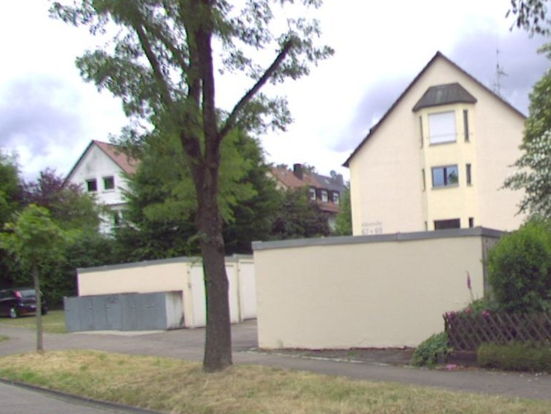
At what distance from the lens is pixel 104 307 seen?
2735 centimetres

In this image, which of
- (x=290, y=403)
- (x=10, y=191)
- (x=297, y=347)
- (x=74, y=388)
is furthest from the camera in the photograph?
(x=10, y=191)

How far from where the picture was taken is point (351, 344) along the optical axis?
16343 millimetres

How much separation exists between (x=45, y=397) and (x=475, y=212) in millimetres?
28026

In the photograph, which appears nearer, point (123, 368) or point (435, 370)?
point (435, 370)

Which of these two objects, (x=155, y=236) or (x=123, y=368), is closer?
(x=123, y=368)

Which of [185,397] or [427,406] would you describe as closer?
[427,406]

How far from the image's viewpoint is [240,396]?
10.1 m

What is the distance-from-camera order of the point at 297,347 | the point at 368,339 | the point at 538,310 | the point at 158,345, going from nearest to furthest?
1. the point at 538,310
2. the point at 368,339
3. the point at 297,347
4. the point at 158,345

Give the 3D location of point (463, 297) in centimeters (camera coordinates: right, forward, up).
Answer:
(385, 1488, -177)

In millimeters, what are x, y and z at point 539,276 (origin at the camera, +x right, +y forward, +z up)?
(4558, 12381, -1135)

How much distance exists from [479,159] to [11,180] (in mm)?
28498

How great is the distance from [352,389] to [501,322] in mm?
3337

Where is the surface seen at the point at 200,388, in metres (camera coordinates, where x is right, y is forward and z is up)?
(-1.05, 10.85, -2.53)

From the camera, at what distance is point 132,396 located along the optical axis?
11.3m

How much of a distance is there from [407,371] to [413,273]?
3.58 metres

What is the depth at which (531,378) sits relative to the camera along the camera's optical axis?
10.5 m

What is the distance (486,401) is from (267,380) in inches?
154

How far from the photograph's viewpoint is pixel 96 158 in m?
62.1

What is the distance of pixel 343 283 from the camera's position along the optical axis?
16571 mm

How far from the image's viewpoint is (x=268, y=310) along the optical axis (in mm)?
17699

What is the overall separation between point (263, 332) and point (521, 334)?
24.4 ft

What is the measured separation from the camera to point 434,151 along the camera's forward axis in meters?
38.5
